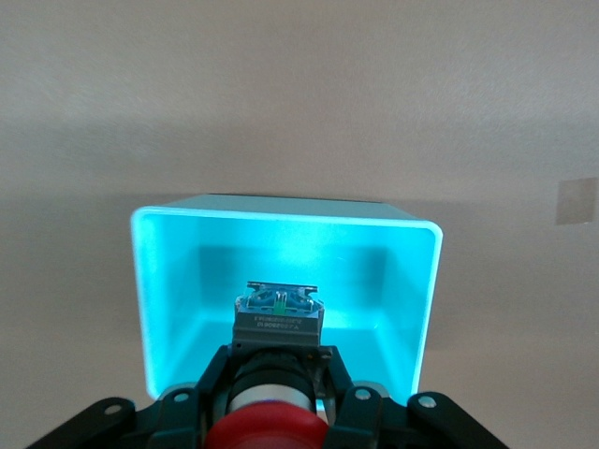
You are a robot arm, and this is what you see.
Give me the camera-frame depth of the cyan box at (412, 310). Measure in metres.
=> Around 0.19 meters
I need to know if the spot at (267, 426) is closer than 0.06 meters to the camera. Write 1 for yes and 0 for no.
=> 0
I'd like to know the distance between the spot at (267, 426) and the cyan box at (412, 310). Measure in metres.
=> Around 0.12 meters
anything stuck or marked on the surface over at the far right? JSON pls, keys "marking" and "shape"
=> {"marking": "brownish tape-like patch", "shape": "roughly rectangular"}
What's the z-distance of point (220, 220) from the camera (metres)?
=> Around 0.24 meters
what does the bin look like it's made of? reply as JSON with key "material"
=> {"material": "plastic"}
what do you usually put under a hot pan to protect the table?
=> a trivet
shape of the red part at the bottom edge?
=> rounded, like a dome
